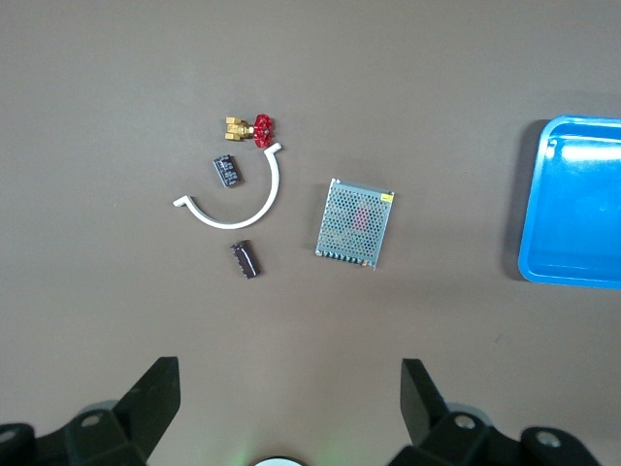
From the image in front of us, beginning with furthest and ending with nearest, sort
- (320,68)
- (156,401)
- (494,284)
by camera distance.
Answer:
1. (494,284)
2. (320,68)
3. (156,401)

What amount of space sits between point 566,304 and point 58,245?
888mm

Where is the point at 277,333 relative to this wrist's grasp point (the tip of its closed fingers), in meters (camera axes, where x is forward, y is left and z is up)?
(0.504, 0.053, -0.109)

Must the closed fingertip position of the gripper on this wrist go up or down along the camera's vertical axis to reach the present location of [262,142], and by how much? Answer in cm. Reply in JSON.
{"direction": "up", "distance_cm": 20.8}

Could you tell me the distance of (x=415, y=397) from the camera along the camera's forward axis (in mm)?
125

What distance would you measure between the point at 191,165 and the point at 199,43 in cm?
19.2

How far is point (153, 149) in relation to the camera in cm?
62.1

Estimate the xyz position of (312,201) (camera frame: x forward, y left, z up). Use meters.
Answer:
(0.628, 0.001, 0.059)

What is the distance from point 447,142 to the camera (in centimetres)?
60.4

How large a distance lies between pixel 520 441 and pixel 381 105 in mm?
568

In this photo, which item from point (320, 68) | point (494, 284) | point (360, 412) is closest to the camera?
point (320, 68)

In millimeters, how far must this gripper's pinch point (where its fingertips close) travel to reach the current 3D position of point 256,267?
479

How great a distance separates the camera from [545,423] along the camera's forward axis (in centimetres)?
68.0

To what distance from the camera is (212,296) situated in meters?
0.661

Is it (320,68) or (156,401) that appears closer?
(156,401)

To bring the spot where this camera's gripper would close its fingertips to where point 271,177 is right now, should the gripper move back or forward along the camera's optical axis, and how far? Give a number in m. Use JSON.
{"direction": "forward", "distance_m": 0.459}

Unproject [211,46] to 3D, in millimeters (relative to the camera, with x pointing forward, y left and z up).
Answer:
(591, 162, 302)

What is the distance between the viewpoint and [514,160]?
1.984 ft

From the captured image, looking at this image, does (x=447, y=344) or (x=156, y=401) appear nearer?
(x=156, y=401)

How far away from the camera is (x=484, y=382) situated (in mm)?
671

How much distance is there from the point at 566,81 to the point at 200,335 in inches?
29.01

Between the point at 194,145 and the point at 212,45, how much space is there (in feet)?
0.521

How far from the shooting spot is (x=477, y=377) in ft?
2.197

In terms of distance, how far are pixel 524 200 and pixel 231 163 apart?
0.483 meters

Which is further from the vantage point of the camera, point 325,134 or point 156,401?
point 325,134

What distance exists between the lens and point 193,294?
0.661 meters

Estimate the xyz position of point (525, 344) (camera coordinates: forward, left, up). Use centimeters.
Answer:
(65.7, -37.3, -18.8)
